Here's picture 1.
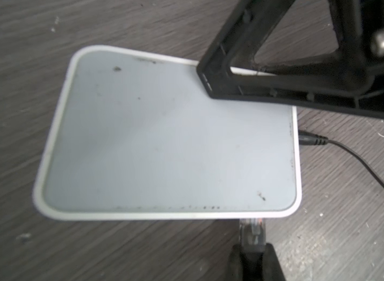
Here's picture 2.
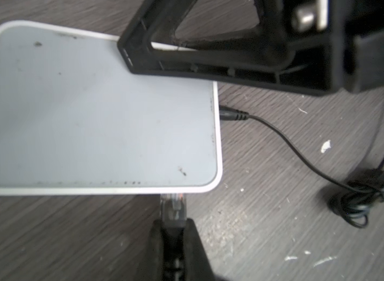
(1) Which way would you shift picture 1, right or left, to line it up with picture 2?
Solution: Left.
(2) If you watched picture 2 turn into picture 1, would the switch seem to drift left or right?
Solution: Right.
